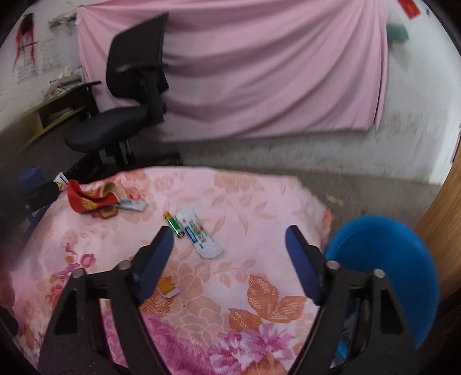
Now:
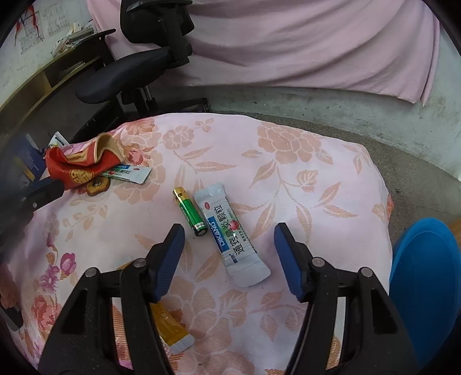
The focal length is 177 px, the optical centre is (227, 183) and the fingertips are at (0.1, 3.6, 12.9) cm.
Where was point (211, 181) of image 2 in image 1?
[186, 207]
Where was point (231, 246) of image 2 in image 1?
[199, 239]
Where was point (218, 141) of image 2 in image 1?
[189, 184]
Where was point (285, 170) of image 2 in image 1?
[231, 197]
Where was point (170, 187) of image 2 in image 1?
[161, 212]
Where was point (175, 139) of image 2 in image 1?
[161, 184]
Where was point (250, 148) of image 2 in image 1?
[209, 187]
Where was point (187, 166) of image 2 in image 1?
[170, 200]
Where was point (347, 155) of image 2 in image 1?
[275, 183]
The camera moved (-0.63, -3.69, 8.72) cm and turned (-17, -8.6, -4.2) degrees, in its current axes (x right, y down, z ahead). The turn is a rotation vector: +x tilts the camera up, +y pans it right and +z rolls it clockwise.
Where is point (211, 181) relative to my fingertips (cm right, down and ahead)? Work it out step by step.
Match in image 1: (186, 207)
Lens distortion: small
With the camera's turn undone = (186, 207) rotated by (17, 8.6, 4.2) degrees = (214, 152)
Disparity in y = 152 - 181 = -29 px
Pixels from centre = 152 - 183 = -31 px
Depth = (focal length × move down - pixels from centre × move ahead) / disparity = (177 × (-3.69) - (-31) × 8.72) / (-29) = (-653.13 - (-270.32)) / (-29) = -382.81 / (-29) = 13.2 cm
Right of the camera = (x - centre x) × depth / focal length = (211 - 227) × 13.2 / 177 = -1.2 cm
Down from the camera = (y - centre y) × depth / focal length = (181 - 183) × 13.2 / 177 = -0.1 cm
From the fingertips = (right, down, depth) - fingertips = (-1.2, -0.1, 13.2) - (0.1, 3.6, 12.9) = (-1.3, -3.7, 0.3) cm
Between the fingers? no
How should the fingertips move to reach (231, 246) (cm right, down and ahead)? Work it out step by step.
Match in image 1: (199, 239)
Lens distortion: small
With the camera's turn undone = (199, 239) rotated by (17, 8.6, 4.2) degrees = (225, 183)
Disparity in y = 183 - 246 = -63 px
Pixels from centre = 183 - 183 = 0 px
Depth = (focal length × move down - pixels from centre × move ahead) / disparity = (177 × (-3.69) - 0 × 8.72) / (-63) = (-653.13 - 0) / (-63) = -653.13 / (-63) = 10.4 cm
Right of the camera = (x - centre x) × depth / focal length = (231 - 227) × 10.4 / 177 = 0.2 cm
Down from the camera = (y - centre y) × depth / focal length = (246 - 183) × 10.4 / 177 = 3.7 cm
From the fingertips = (right, down, depth) - fingertips = (0.2, 3.7, 10.4) - (0.1, 3.6, 12.9) = (0.1, 0.1, -2.5) cm
Between the fingers? yes
